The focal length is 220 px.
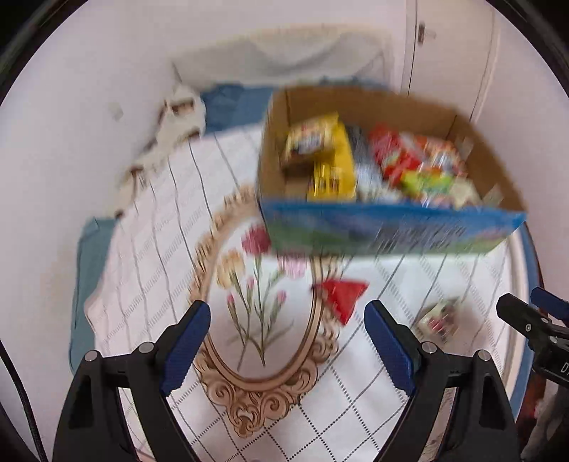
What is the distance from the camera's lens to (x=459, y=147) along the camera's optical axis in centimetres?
27.4

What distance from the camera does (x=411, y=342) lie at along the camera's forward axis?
73 mm

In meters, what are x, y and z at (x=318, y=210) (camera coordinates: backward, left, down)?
(-0.169, -0.026, -0.025)

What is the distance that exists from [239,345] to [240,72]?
5.604 feet

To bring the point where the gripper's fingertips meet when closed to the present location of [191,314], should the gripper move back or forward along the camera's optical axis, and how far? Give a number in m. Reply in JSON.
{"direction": "back", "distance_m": 0.035}

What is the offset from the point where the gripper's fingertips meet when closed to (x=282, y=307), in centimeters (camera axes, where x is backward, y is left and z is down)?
(-12.9, 0.3, 4.4)

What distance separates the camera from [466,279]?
225 millimetres

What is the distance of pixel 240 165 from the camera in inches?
13.39

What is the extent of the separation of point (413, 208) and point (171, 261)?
323 mm

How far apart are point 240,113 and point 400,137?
1145 mm

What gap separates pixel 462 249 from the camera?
21.9 centimetres

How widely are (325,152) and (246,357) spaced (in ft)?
0.890

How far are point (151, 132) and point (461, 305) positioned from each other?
1.425m

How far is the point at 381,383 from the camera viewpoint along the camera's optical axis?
202 millimetres

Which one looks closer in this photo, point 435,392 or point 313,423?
point 435,392

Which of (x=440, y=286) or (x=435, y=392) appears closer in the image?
(x=435, y=392)

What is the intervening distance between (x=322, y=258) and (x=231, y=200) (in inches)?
6.15

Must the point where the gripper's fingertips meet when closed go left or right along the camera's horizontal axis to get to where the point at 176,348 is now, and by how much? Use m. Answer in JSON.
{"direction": "left", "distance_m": 0.043}

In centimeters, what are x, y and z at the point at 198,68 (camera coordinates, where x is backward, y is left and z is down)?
(-115.7, 64.8, -129.6)

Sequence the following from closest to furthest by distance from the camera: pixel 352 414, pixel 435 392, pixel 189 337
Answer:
1. pixel 435 392
2. pixel 189 337
3. pixel 352 414

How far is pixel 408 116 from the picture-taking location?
29.2 cm

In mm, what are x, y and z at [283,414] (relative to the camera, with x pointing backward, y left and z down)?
(-210, 3, 211)

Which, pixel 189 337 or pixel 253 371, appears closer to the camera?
pixel 189 337

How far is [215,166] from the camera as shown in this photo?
0.355m

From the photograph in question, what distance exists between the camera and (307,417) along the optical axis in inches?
8.03

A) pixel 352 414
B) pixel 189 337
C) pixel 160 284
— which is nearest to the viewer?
pixel 189 337

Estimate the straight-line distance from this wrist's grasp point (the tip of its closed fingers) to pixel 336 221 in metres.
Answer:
0.087
